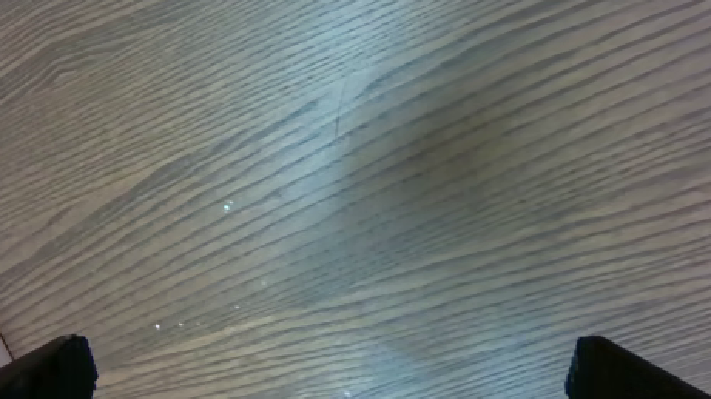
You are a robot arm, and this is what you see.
Question: At what distance from the camera does the point at (313, 13) appear? Report lengths in centimetres. Leave out the unit.
Answer: 29.5

Question: Please identify which of the point at (171, 265) and the point at (344, 33) is nearest the camera.
Answer: point at (344, 33)

Question: What is the depth value of the point at (286, 245)? Report lengths in centimetres. Leave out the unit.
Answer: 33.0

Question: Looking at this photo, what's the depth of the point at (60, 76)? Report lengths in centimetres. Leave out the unit.
Answer: 31.7

